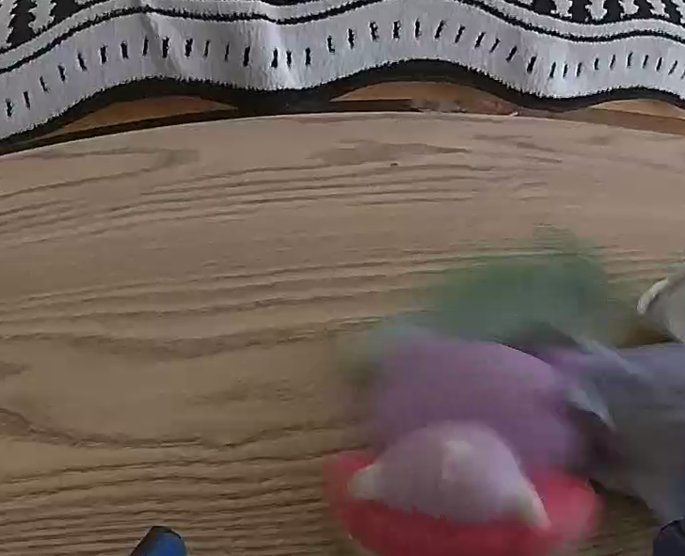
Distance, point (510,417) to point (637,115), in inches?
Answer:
39.3
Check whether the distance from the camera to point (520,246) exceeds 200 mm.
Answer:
Yes.
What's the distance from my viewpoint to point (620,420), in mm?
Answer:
123
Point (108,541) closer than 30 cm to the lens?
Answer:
Yes.
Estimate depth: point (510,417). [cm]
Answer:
12.2
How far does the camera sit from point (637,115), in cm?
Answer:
92.5
